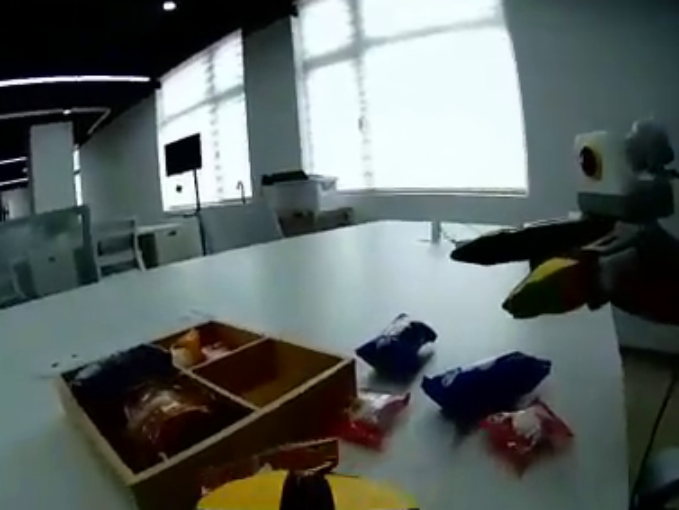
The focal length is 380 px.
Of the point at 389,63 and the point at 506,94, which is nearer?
the point at 506,94

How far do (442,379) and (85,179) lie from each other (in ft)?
24.127

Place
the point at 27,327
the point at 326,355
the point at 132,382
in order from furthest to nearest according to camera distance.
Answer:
1. the point at 27,327
2. the point at 326,355
3. the point at 132,382

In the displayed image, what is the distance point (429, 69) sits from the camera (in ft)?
7.585

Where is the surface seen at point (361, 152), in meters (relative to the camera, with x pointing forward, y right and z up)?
(2.760, 0.170, 0.769)

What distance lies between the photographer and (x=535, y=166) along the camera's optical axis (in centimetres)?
203.1

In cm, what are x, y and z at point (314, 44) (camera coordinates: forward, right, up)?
(278.0, -16.3, 175.2)

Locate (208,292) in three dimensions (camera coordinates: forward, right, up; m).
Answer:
(0.738, -0.268, -0.075)

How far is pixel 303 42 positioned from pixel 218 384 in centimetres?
318.1

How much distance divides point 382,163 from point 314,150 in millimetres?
638

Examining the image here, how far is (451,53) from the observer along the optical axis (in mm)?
2199

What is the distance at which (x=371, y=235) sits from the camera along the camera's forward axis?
151.2cm

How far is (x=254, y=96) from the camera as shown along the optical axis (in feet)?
10.450

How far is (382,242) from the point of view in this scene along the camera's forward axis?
131.8 cm

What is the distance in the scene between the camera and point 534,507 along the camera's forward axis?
0.172m

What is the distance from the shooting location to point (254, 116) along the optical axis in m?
3.234

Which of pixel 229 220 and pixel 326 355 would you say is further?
pixel 229 220

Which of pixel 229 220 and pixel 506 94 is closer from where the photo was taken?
pixel 229 220

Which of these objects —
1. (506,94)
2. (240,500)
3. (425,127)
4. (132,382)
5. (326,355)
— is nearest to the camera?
(240,500)

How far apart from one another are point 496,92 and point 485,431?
2353 mm

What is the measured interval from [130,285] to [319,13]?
2814 millimetres

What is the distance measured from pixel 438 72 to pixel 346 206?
3.965ft

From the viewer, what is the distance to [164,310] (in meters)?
0.621
